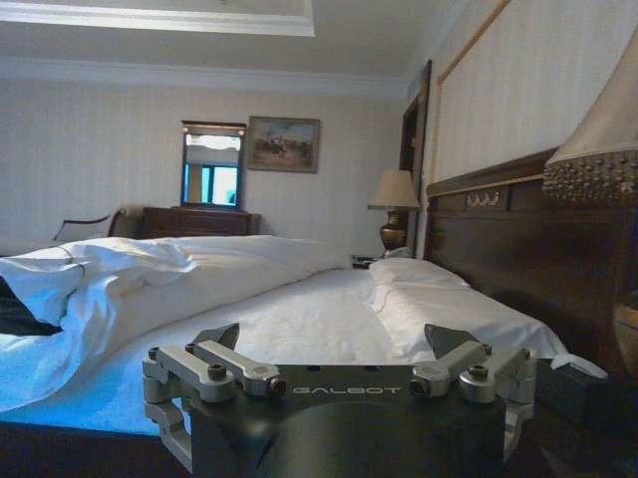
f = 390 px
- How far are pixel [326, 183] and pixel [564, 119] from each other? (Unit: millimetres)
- 3283 mm
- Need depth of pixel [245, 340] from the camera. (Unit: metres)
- 1.093 m
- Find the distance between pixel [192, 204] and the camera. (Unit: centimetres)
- 446.7 cm
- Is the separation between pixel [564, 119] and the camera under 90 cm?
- no
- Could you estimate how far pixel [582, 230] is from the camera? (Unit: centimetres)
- 102.1 cm
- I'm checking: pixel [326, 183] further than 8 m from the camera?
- no
